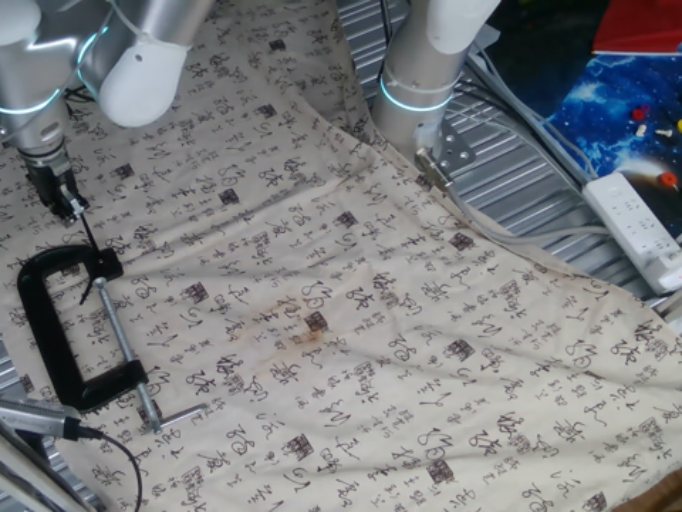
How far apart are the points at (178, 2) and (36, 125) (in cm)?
28.1
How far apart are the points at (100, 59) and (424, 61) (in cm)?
51.0
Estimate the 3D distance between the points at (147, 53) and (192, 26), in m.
0.06
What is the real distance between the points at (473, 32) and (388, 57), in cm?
14.6
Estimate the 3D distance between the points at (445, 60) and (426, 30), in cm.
6.8
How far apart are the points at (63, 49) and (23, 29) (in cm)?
5.0
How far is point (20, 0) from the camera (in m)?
0.73
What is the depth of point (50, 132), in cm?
89.2
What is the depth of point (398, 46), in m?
1.03
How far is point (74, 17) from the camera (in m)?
0.77
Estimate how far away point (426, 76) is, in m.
1.03
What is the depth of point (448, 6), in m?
0.90
